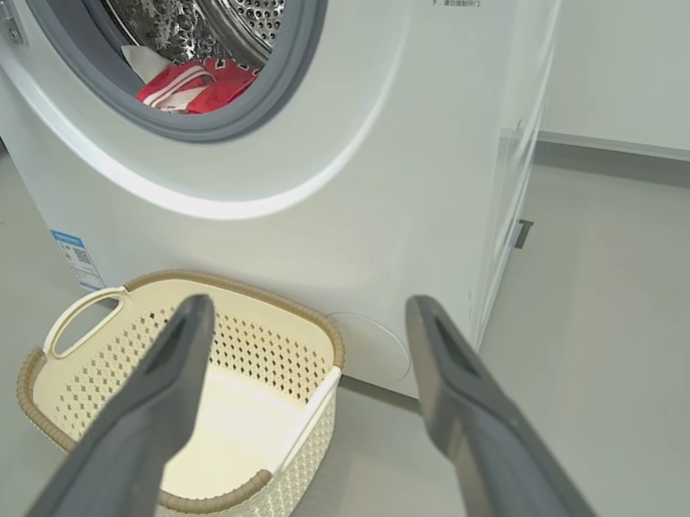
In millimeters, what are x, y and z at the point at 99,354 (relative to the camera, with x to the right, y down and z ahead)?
(-256, 100, 481)

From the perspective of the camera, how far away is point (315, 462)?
0.45 metres

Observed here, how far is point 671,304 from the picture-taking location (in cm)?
59.2

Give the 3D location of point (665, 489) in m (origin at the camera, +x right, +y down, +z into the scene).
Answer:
(0.259, 0.187, 0.404)

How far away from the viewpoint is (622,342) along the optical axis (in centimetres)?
55.5

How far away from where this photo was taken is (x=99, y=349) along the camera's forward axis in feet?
1.58

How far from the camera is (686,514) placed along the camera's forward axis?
383 millimetres

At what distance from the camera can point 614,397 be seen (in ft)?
1.62

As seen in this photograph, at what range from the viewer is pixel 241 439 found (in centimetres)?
49.1

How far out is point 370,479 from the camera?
0.45 m

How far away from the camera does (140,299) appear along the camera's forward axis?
1.656 ft
